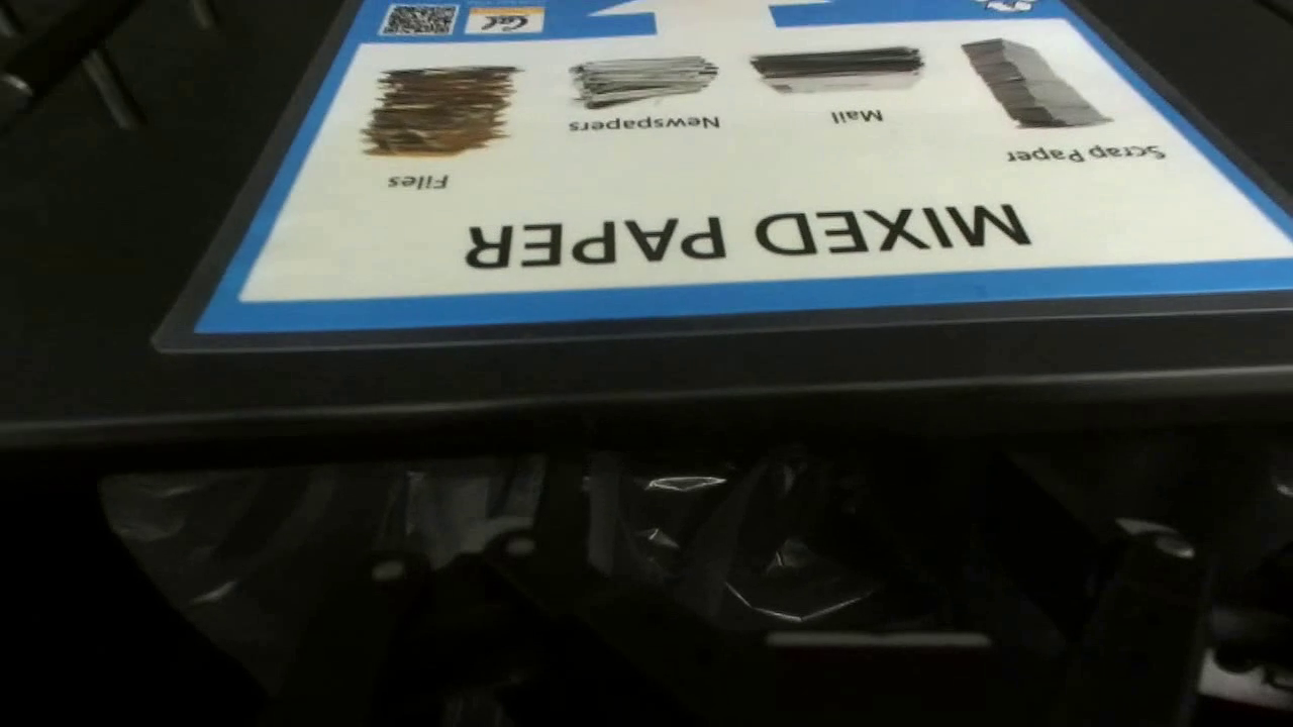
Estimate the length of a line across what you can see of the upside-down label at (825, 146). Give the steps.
Actual span ≈ 28.3 cm
Opposite edges: (276, 169), (1199, 131)
Span in pixels = √((1199 − 276)² + (169 − 131)²) = 924 px
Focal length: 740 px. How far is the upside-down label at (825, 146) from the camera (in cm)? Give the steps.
Depth = focal length × actual span / span in pixels = 740 × 28.3 / 924 = 22.7 cm
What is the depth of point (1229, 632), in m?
0.112
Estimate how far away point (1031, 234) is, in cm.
19.7
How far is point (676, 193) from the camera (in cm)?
21.2
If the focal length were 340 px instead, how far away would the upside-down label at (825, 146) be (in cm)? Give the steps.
Depth = focal length × actual span / span in pixels = 340 × 28.3 / 924 = 10.4 cm
